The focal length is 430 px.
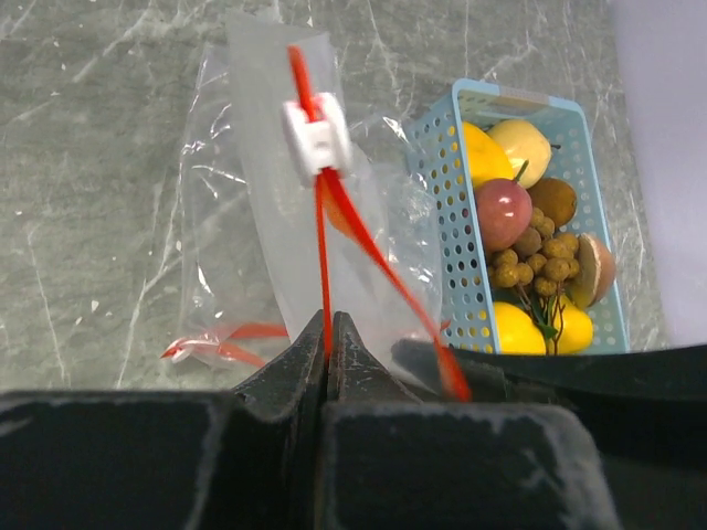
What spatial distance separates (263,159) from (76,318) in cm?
17.2

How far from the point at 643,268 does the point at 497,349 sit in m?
0.48

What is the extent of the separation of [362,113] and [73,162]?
0.822 ft

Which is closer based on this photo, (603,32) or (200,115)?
(200,115)

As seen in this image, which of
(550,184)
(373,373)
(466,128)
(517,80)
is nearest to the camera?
(373,373)

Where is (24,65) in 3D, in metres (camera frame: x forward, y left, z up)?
(0.277, 0.212, 0.131)

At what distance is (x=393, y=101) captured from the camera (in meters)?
0.44

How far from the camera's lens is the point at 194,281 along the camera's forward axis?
315 millimetres

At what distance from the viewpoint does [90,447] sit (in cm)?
3.5

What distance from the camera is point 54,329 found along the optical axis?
26.7cm

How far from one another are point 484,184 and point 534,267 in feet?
0.35

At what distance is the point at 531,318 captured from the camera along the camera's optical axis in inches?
15.78

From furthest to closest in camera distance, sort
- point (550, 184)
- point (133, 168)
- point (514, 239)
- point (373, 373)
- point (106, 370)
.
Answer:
point (550, 184) > point (514, 239) > point (133, 168) > point (106, 370) > point (373, 373)

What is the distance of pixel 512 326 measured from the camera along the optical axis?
1.250 ft

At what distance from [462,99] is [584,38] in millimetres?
443

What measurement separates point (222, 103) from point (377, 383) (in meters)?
0.32

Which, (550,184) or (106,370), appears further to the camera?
(550,184)

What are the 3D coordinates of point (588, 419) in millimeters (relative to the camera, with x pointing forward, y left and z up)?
(135, -74, -48)

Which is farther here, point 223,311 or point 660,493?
point 223,311

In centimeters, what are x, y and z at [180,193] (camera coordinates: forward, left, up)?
(31.8, 12.7, 5.5)

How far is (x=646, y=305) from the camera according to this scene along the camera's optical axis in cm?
67.3

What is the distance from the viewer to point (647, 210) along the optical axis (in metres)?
0.75

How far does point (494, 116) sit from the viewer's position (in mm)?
443
